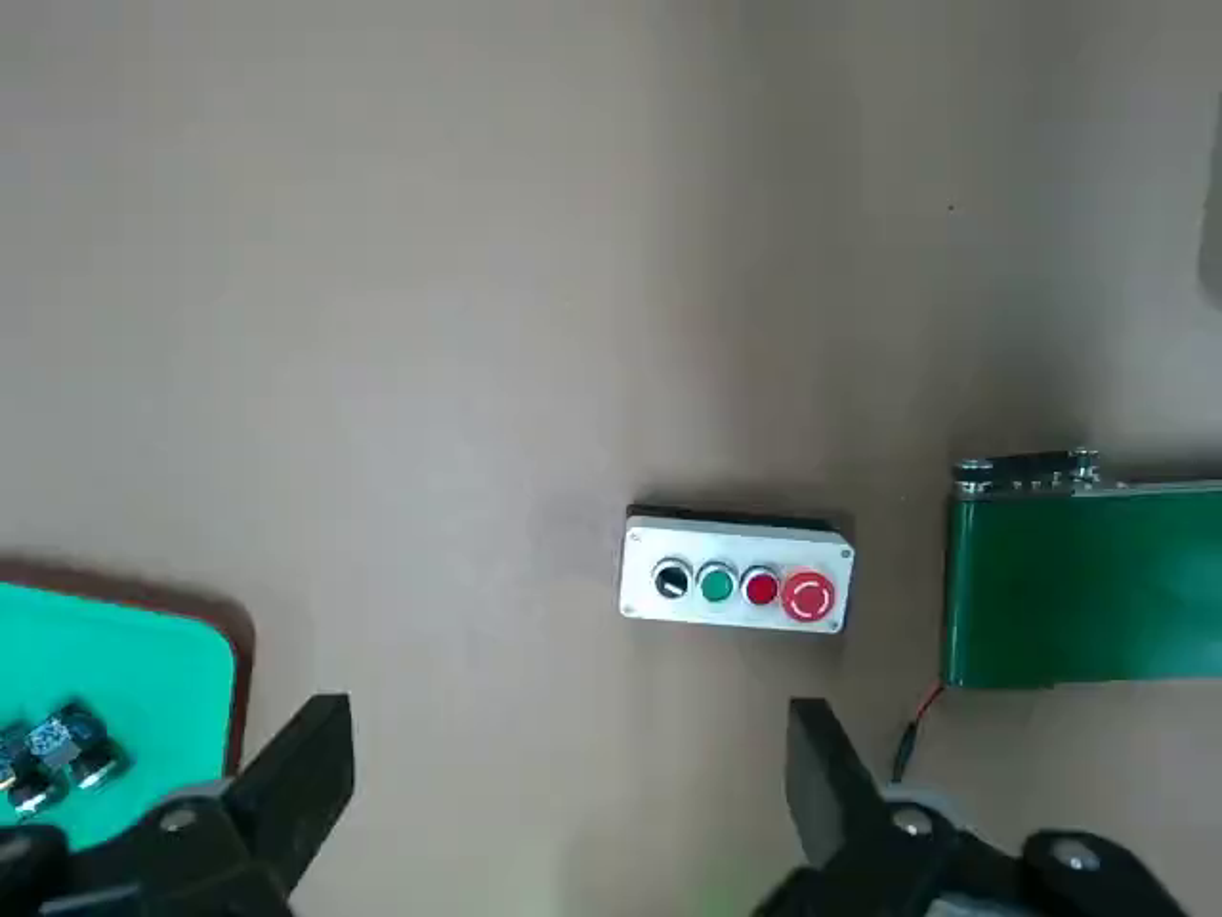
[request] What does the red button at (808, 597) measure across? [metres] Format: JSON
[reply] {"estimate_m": 0.037}
